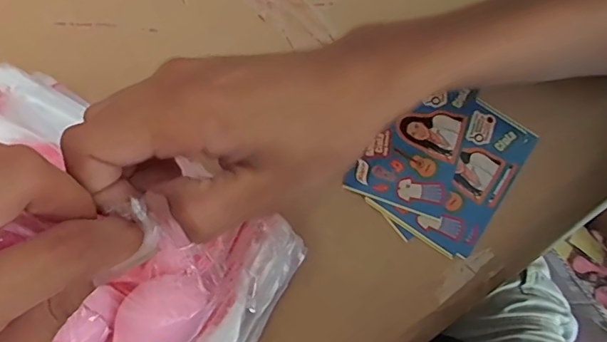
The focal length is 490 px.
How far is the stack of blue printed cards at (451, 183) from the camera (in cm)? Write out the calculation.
Opposite edges: (496, 110), (403, 236)
Actual size ≈ 9.6 cm
Size in the image = √((496 - 403)² + (236 - 110)²) = 157 px
Depth = focal length × actual size / size in the image = 490 × 9.6 / 157 = 30.0 cm
